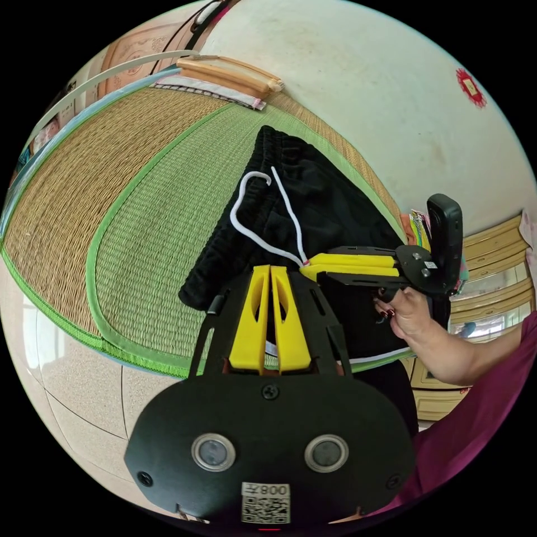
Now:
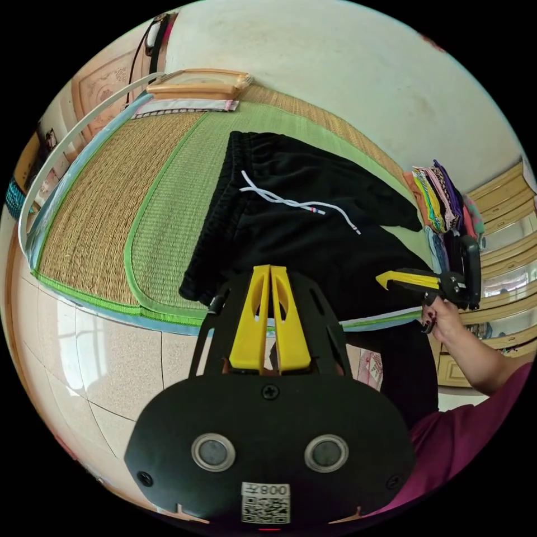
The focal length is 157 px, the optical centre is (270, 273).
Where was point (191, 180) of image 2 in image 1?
[198, 171]
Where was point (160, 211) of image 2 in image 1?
[149, 203]
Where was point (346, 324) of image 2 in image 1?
hidden
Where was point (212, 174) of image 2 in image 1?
[225, 172]
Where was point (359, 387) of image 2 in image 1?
on the gripper
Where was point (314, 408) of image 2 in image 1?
on the gripper
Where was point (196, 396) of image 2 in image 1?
on the gripper
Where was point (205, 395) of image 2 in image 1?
on the gripper
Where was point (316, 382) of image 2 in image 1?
on the gripper
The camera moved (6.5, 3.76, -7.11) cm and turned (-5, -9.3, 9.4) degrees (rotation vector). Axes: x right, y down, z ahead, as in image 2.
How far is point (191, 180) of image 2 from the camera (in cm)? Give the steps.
Same point in image 1: (198, 171)
Lens distortion: too large to triangulate
Estimated depth ~ 30.0 cm
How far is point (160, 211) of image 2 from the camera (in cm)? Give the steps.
Same point in image 1: (149, 203)
Lens distortion: too large to triangulate
Estimated depth ~ 26.3 cm
